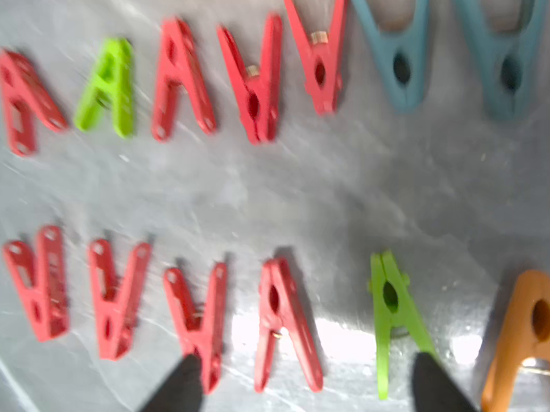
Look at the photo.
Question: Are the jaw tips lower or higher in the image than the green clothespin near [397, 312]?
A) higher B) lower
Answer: B) lower

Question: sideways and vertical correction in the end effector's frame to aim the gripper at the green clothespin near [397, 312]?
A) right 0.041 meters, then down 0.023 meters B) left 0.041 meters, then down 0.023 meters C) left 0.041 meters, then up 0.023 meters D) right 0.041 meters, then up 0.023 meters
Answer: A) right 0.041 meters, then down 0.023 meters

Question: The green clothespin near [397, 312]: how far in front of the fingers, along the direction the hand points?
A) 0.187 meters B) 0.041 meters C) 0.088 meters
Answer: B) 0.041 meters

